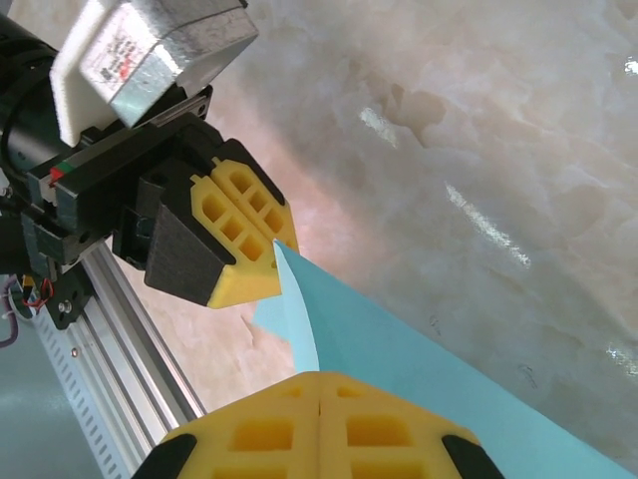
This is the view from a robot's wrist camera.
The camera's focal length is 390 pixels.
Q: For this image, determine the depth of the spot at (150,74). (Unit: centimeters)
A: 11.0 centimetres
Q: Of the spot at (27,94) and the spot at (412,445), which sits deeper in the scene?
A: the spot at (27,94)
Q: Measure how far the spot at (125,254) and the spot at (371,252) are from each other. (Unit: centimeters)
A: 14.2 centimetres
